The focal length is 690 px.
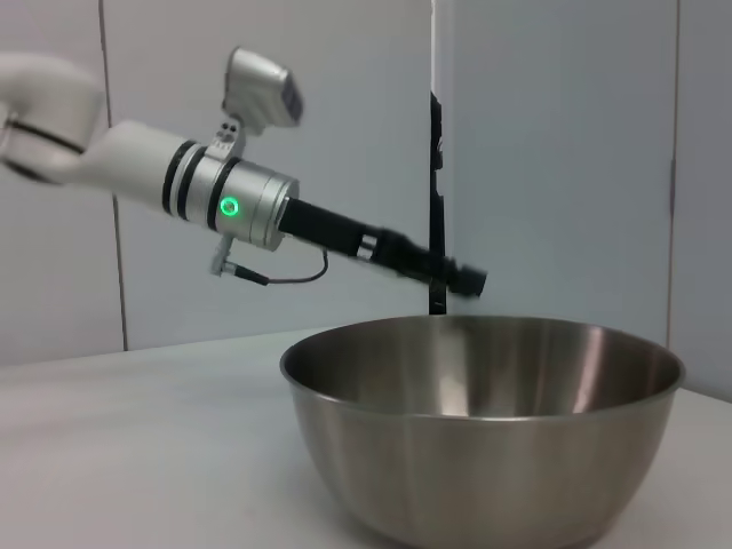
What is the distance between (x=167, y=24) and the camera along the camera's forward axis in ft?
2.663

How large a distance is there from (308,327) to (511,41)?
45.7 centimetres

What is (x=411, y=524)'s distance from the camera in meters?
0.335

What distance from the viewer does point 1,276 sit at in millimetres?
760

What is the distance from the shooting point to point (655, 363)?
1.299ft

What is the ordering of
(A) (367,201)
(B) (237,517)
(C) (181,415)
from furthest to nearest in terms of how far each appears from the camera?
(A) (367,201)
(C) (181,415)
(B) (237,517)

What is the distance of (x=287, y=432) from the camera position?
553 millimetres

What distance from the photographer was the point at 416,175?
1.017 meters

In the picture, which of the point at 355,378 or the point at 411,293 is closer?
the point at 355,378

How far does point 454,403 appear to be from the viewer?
49.5 centimetres

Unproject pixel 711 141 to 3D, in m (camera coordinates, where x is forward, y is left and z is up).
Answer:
(0.602, -0.291, 0.116)

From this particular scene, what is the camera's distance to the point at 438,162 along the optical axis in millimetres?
1039

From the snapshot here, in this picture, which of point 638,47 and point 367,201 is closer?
point 638,47

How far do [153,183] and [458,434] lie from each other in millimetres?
290

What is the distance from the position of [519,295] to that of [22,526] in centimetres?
63.7

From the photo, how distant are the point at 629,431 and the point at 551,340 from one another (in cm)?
15.8

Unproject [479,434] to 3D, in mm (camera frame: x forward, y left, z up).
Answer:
(300, -46, -68)
